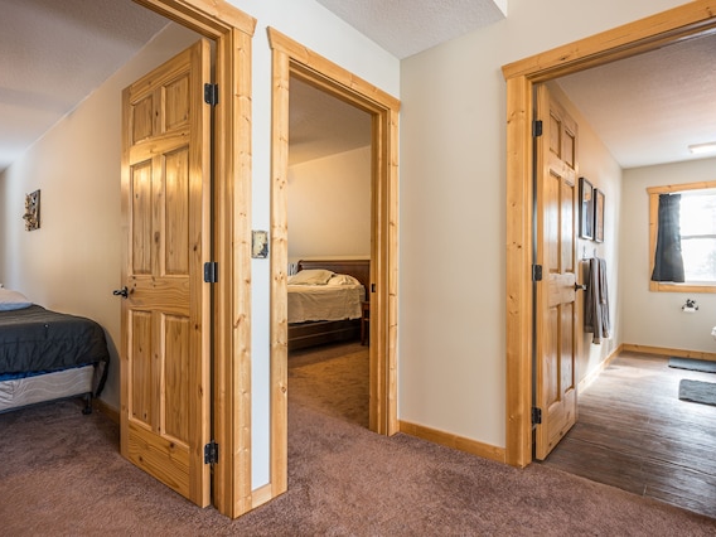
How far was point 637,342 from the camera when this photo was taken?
5.52m

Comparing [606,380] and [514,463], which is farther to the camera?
[606,380]

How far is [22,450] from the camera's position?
2.42m

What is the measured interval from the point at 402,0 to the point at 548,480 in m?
2.52

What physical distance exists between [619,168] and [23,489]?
6499 millimetres

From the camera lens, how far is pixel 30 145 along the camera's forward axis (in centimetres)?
485

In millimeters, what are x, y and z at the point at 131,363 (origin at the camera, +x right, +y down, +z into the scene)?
(-1242, 522, 2263)

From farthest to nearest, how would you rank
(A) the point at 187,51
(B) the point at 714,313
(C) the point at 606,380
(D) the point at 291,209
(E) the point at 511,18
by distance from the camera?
1. (D) the point at 291,209
2. (B) the point at 714,313
3. (C) the point at 606,380
4. (E) the point at 511,18
5. (A) the point at 187,51

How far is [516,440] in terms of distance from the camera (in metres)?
2.24

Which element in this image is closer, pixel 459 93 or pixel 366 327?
pixel 459 93

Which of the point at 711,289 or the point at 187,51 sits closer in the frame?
the point at 187,51

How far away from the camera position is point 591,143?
4.05m

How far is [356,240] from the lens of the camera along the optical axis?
6220mm

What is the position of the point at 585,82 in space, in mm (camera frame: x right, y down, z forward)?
(1643, -1345, 3068)

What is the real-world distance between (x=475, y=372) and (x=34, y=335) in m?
2.91

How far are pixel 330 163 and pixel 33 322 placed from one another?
4.37m

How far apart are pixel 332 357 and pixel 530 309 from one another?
3143 mm

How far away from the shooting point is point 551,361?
2450 millimetres

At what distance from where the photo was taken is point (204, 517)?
1.75 m

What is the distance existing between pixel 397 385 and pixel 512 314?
91cm

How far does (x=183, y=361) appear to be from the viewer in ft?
6.34

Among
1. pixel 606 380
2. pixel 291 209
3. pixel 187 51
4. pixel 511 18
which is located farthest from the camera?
pixel 291 209

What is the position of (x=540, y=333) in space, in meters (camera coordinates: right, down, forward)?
(0.99, 0.35, 2.30)
